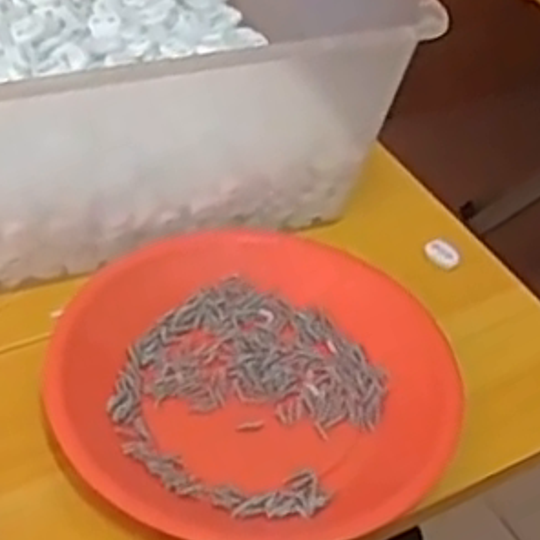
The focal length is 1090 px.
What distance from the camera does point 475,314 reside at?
0.625 meters

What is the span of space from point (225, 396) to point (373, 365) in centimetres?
7.9

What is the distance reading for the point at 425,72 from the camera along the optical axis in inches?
48.35

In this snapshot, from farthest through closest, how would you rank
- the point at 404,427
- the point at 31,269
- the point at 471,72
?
1. the point at 471,72
2. the point at 31,269
3. the point at 404,427

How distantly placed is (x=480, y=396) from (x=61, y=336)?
242mm

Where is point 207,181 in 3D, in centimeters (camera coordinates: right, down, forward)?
(-3.4, -4.7, 58.5)

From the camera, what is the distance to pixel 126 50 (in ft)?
2.205

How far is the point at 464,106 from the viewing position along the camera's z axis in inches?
47.77

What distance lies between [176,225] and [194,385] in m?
0.099

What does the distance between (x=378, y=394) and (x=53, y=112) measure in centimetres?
22.7

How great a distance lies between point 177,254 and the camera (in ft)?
1.894

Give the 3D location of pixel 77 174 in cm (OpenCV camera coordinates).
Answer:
(-10.2, -5.1, 57.7)

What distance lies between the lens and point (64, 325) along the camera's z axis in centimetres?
52.1

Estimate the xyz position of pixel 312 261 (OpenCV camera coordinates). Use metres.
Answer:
(0.023, -0.004, 0.587)

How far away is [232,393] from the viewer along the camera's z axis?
54.0cm

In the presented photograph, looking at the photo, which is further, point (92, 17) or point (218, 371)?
point (92, 17)

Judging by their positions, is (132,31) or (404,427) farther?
(132,31)

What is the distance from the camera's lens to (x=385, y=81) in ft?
1.879

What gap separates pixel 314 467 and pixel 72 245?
0.571 feet

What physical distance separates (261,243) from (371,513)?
0.167 m

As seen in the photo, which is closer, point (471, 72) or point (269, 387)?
point (269, 387)

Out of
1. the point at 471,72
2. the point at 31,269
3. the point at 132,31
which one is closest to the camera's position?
the point at 31,269

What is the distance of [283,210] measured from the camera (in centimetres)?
62.1
